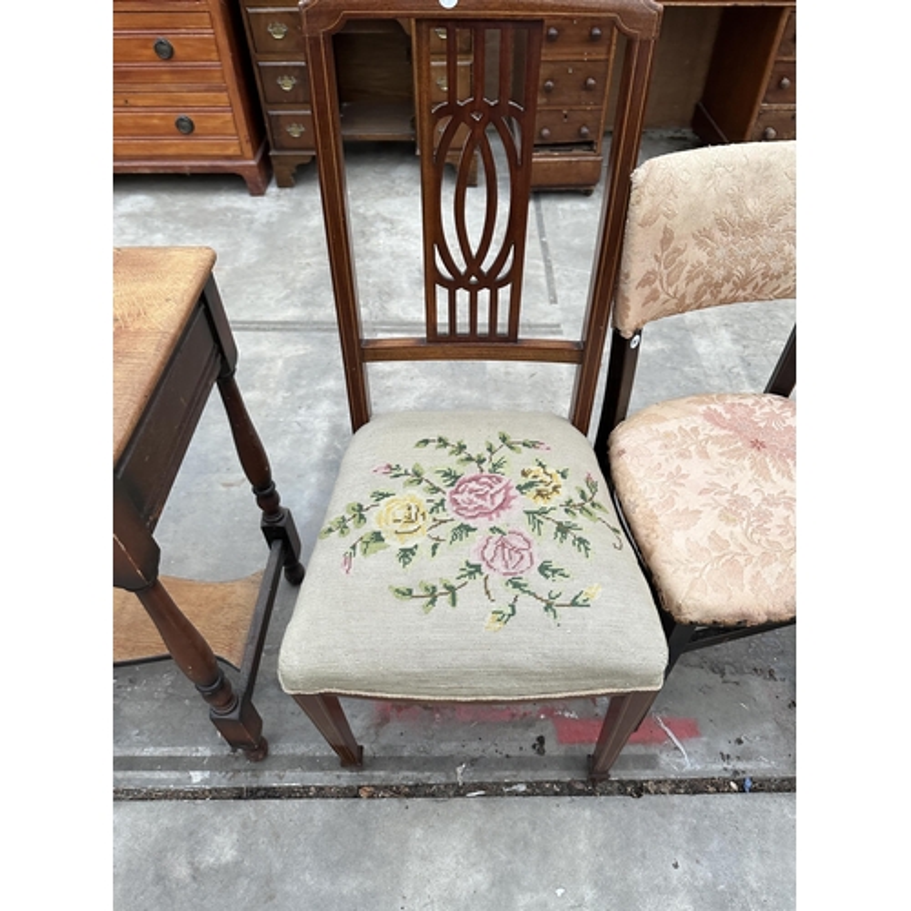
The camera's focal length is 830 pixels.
In the real scene, the point at <496, 735> and the pink damask seat cushion seen at <713, 503> are separated by 506 mm, point to point.
Looking through the camera, the cream seat fabric seen at <472, 569> is about 972 mm away.
The distance between the camera and the pink damask seat cushion seen at <713, 503> comes out to 1064 mm.
Between the wooden chair seen at <709, 438> and the cream seat fabric seen at <472, 569>, the distance is 402 mm.
